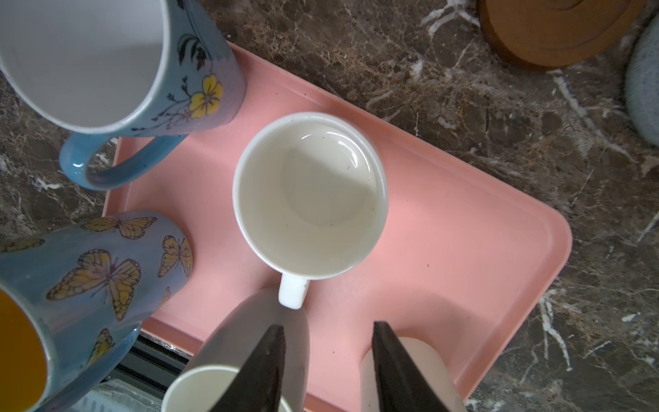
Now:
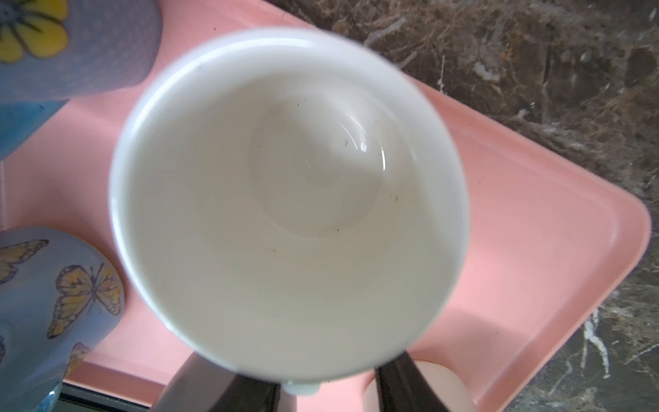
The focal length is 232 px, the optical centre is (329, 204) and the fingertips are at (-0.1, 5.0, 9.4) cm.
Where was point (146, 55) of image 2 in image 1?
[235, 108]
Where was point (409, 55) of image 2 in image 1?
[395, 111]
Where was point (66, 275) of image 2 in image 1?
[167, 240]
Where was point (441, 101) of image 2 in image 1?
[414, 141]
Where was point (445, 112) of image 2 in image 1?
[418, 148]
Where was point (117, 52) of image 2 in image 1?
[228, 109]
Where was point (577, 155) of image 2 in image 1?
[516, 180]
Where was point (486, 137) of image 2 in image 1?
[448, 165]
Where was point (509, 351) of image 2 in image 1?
[480, 336]
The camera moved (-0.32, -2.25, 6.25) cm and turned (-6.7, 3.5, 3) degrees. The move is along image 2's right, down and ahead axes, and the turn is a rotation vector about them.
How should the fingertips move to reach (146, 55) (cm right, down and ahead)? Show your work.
Same point in image 1: (235, 108)
Lens distortion: small
With the camera's turn undone = (235, 108) rotated by (6.7, -3.5, -3) degrees = (206, 77)
Shift in x = 206 − 146 = 60 px
Pixels from centre = 206 − 329 = -123 px
Depth = (focal length × move right − pixels from centre × move ahead) ÷ shift = (232 × (-0.32) − (-123) × 6.25) ÷ 60 = (-74.24 − (-768.75)) ÷ 60 = 694.51 ÷ 60 = 11.6 cm
Right of the camera ≈ -9.2 cm
Down from the camera ≈ -7.0 cm
Offset = (right, down, depth) − fingertips = (-9.2, -7.0, 11.6) − (-0.1, 5.0, 9.4) = (-9.1, -12.0, 2.2) cm
Would the fingertips close on that exact spot? no
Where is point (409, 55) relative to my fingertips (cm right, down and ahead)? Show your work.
Same point in image 1: (395, 111)
Lens distortion: small
With the camera's turn undone = (395, 111) rotated by (6.7, -3.5, -3) degrees = (377, 76)
Shift in x = 377 − 409 = -32 px
Pixels from centre = 377 − 329 = 48 px
Depth = (focal length × move right − pixels from centre × move ahead) ÷ shift = (232 × (-0.32) − 48 × 6.25) ÷ (-32) = (-74.24 − 300) ÷ (-32) = -374.24 ÷ (-32) = 11.7 cm
Right of the camera ≈ 4.1 cm
Down from the camera ≈ -7.1 cm
Offset = (right, down, depth) − fingertips = (4.1, -7.1, 11.7) − (-0.1, 5.0, 9.4) = (4.2, -12.1, 2.3) cm
Would the fingertips close on that exact spot? no
